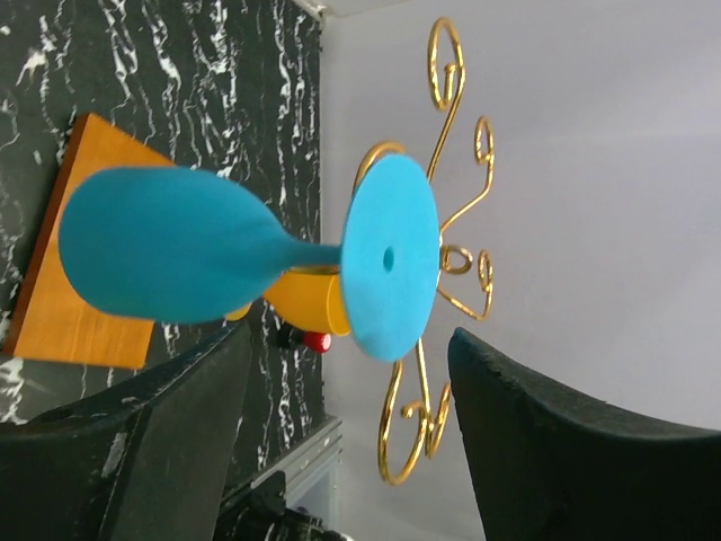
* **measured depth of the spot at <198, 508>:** 4in
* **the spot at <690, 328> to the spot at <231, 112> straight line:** 26in
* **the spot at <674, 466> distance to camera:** 2in
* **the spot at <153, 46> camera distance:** 18in
